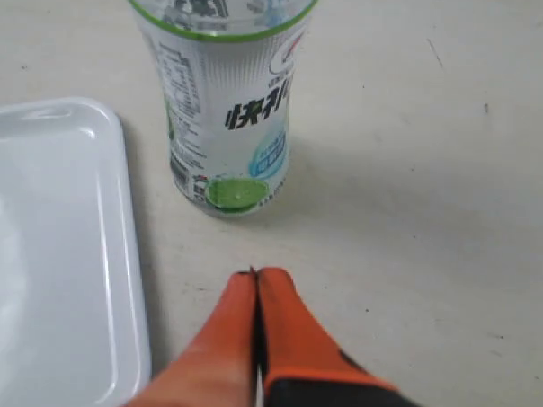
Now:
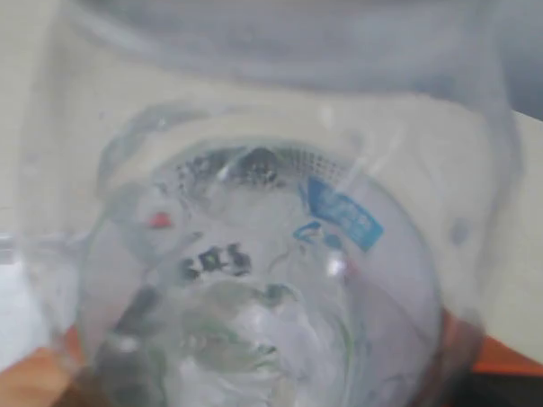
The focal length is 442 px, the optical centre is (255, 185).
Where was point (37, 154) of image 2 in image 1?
out of view
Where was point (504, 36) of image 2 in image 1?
out of view
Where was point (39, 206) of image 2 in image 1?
out of view
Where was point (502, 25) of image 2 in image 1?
out of view
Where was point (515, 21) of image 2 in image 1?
out of view
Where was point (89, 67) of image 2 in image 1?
out of view
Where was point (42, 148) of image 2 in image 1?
out of view
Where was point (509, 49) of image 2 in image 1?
out of view
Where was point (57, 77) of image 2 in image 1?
out of view
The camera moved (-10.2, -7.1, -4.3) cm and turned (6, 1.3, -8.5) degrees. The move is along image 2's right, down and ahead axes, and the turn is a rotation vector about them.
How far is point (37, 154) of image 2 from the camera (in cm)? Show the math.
Same point in image 1: out of view, so can't triangulate
Estimated depth ≈ 34.4 cm
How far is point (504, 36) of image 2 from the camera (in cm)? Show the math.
Same point in image 1: out of view, so can't triangulate
Estimated depth ≈ 44.2 cm
